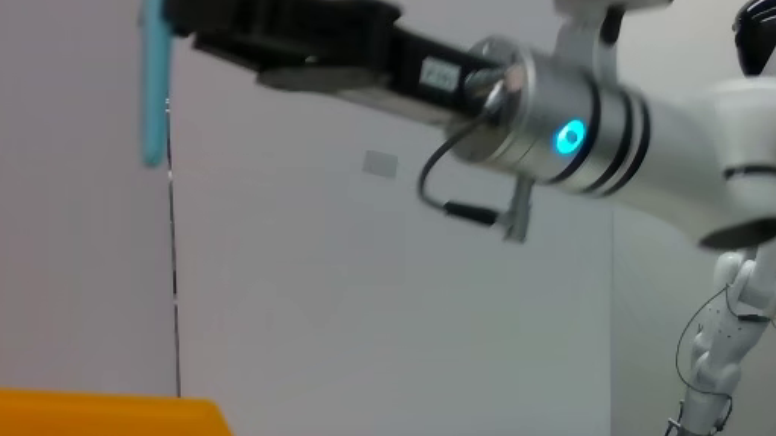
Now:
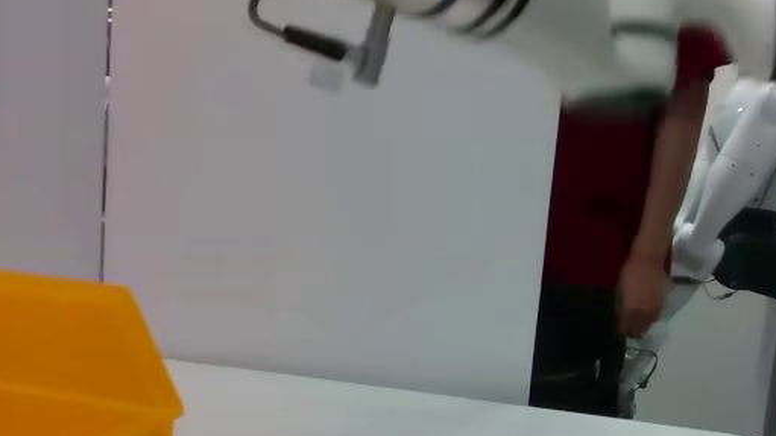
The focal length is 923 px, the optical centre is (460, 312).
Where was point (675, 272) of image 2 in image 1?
[741, 311]
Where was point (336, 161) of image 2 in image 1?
[397, 243]
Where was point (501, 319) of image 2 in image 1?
[576, 385]
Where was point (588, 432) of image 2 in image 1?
out of view
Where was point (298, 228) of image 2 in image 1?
[365, 312]
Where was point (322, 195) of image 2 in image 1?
[386, 277]
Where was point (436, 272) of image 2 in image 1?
[505, 344]
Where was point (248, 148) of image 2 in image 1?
[310, 238]
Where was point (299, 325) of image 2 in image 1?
[374, 408]
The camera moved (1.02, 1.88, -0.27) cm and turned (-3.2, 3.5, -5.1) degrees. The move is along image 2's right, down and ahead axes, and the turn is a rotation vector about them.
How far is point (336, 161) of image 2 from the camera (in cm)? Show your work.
Match in image 1: (397, 243)
Lens distortion: small
Corrected for the turn = (397, 243) rotated by (3.2, -3.5, 5.1) degrees = (348, 182)
Disparity in y = 182 - 161 = 21 px
Pixels from centre = 182 - 312 = -130 px
Depth = (focal length × move down - pixels from centre × move ahead) / disparity = (923 × 1.88 - (-130) × (-0.27)) / 21 = (1735.24 - 35.1) / 21 = 1700.14 / 21 = 81.0 cm
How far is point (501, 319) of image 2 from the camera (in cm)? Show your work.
Match in image 1: (576, 385)
Lens distortion: small
Corrected for the turn = (576, 385) rotated by (3.2, -3.5, 5.1) degrees = (514, 341)
Disparity in y = 341 - 319 = 22 px
Pixels from centre = 341 - 312 = 29 px
Depth = (focal length × move down - pixels from centre × move ahead) / disparity = (923 × 1.88 - 29 × (-0.27)) / 22 = (1735.24 - (-7.83)) / 22 = 1743.07 / 22 = 79.2 cm
